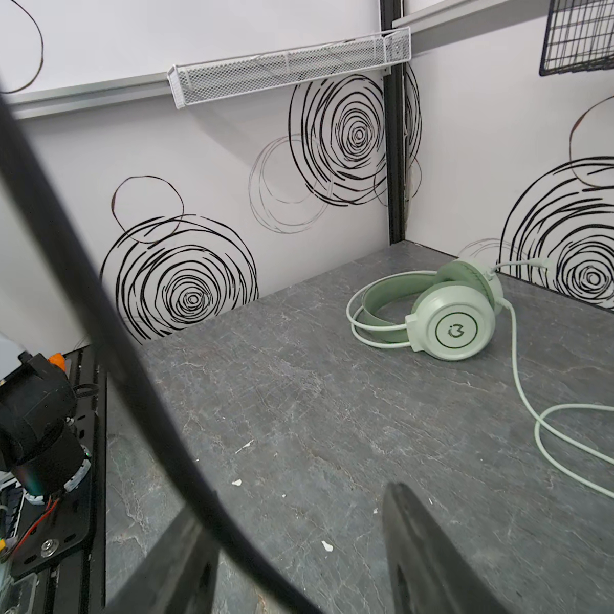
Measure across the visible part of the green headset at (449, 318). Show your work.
True span ≈ 14.4 cm
Edges: (448, 262), (450, 360)
Span in pixels = √((450 − 448)² + (360 − 262)²) = 98 px
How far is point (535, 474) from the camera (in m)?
0.33
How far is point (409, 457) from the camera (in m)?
0.36
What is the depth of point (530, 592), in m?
0.26
